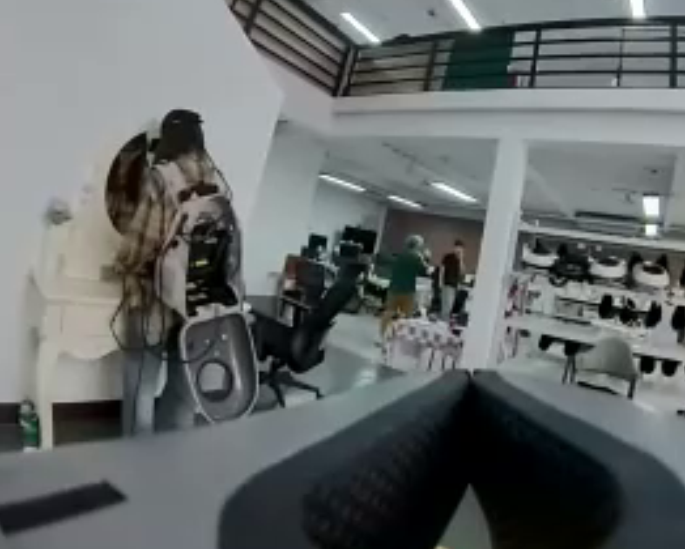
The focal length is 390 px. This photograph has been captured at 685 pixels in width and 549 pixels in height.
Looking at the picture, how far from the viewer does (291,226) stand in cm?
650.5

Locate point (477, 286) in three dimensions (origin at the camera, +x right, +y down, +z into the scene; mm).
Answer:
(1120, 127, 3254)

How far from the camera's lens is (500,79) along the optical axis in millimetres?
3388

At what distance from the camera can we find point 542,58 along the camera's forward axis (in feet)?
10.14

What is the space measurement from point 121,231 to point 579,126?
324.9 cm

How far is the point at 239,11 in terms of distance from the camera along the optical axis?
3.72m

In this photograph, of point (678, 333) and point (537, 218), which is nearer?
point (678, 333)

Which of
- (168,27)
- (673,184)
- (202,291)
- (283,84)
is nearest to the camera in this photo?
(202,291)

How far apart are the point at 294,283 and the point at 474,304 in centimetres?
336.6

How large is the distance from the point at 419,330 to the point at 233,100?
256.0 cm

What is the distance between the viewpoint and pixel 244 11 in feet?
12.41

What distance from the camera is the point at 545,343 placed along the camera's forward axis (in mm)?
3417

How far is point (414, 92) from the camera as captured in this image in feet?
13.59

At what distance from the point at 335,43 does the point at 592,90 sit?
3314 millimetres

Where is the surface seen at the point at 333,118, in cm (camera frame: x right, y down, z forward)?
(-18.0, -187.8, 469.9)

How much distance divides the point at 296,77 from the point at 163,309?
349.9cm

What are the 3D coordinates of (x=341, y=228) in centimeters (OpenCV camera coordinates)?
(-4.8, -98.2, 877.6)

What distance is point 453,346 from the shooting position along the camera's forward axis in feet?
11.54

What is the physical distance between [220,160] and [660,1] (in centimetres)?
603.7

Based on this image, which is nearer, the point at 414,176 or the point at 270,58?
the point at 270,58

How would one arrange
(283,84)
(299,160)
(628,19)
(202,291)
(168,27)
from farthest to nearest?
(299,160)
(283,84)
(628,19)
(168,27)
(202,291)

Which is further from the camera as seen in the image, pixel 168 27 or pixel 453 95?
pixel 453 95

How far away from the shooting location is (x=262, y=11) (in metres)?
3.74
